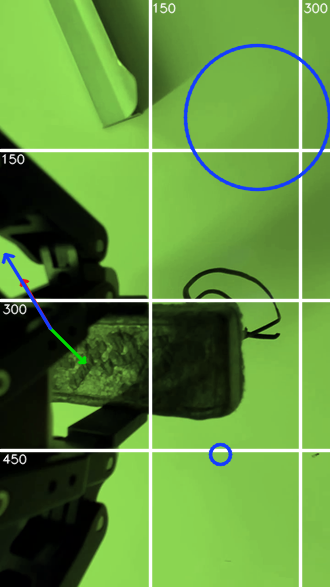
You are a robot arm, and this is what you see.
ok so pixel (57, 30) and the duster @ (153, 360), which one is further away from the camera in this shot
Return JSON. {"answer": "pixel (57, 30)"}
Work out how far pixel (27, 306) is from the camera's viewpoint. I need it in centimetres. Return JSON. {"answer_cm": 10.3}
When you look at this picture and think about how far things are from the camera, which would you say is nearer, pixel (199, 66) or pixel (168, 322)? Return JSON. {"answer": "pixel (168, 322)"}
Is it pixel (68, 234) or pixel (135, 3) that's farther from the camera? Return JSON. {"answer": "pixel (135, 3)"}
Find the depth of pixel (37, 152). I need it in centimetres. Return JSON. {"answer_cm": 31.0}
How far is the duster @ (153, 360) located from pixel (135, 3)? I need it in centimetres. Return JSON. {"answer_cm": 34.8}
